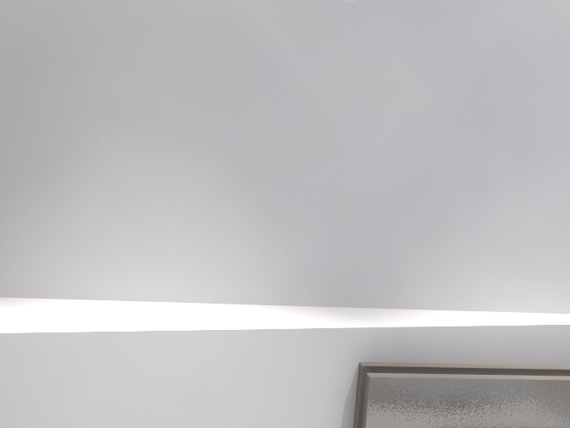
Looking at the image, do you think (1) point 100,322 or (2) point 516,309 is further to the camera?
(2) point 516,309

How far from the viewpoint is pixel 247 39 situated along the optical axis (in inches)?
62.4

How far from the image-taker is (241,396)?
1.56 m

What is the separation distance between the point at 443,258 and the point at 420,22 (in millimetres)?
536

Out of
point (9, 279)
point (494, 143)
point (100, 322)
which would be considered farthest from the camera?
point (494, 143)

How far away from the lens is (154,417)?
59.5 inches

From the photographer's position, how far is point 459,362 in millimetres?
1689

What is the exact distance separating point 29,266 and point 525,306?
1.15 m

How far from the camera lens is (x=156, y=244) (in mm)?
1635

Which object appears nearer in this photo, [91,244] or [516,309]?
[91,244]

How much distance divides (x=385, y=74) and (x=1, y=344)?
0.97 meters

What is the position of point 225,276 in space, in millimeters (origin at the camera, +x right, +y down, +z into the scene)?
(-133, 139, 1675)

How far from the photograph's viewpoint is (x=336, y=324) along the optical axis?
5.28 ft

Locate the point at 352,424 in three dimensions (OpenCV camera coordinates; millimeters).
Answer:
(148, 461, 1643)

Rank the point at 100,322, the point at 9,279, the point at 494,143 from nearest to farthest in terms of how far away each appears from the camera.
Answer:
the point at 100,322, the point at 9,279, the point at 494,143

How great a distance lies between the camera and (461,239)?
5.75 feet

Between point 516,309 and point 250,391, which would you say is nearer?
point 250,391

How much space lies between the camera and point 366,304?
1743 mm

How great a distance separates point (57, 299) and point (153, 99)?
1.58ft

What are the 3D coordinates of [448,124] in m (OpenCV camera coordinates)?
(0.37, -0.20, 1.69)

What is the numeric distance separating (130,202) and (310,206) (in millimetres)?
396

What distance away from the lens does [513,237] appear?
69.8 inches

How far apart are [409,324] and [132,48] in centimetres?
84
